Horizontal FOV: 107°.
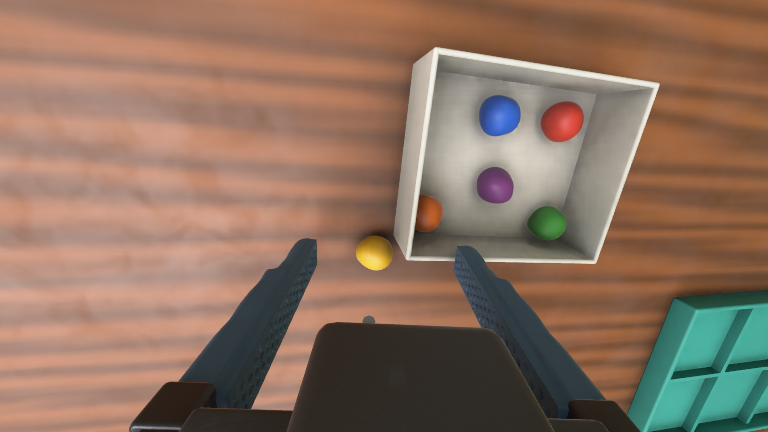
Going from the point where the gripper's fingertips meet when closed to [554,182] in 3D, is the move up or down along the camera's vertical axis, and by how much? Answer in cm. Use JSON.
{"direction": "up", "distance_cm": 4.7}

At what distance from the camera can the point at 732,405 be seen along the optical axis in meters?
0.330

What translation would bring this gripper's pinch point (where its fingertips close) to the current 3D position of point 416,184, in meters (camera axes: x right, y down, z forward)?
(0.016, -0.040, -0.017)

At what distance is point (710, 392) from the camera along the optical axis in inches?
11.81

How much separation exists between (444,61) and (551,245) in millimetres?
147

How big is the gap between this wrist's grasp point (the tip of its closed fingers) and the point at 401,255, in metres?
0.042

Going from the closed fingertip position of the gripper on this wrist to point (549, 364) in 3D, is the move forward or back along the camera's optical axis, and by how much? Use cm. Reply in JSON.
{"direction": "back", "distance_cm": 8.5}

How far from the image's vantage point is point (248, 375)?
3.15 inches

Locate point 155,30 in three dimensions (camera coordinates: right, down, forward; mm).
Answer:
(-116, -95, 144)

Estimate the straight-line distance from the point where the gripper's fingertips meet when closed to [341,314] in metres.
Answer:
0.077

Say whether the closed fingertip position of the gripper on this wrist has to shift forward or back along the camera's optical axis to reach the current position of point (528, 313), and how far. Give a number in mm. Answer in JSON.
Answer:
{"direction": "back", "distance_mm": 62}

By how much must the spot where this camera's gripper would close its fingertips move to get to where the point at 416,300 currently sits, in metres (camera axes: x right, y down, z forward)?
(0.024, 0.043, 0.054)

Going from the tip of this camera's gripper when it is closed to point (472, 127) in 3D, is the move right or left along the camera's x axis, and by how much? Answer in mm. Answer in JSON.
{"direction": "right", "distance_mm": 56}

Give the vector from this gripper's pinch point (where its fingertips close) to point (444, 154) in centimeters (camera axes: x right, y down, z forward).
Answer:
(3.8, -6.3, 1.8)

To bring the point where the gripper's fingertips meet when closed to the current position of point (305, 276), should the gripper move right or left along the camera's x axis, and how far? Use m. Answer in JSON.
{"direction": "left", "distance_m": 0.040}

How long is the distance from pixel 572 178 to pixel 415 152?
130mm

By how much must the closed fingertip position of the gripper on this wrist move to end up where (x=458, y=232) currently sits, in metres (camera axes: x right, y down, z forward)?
(0.052, -0.011, 0.038)

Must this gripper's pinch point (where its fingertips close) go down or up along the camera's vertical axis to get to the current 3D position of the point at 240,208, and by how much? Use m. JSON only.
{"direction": "up", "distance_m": 0.028}

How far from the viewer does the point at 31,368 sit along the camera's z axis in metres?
0.189

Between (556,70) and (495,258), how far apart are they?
0.106m
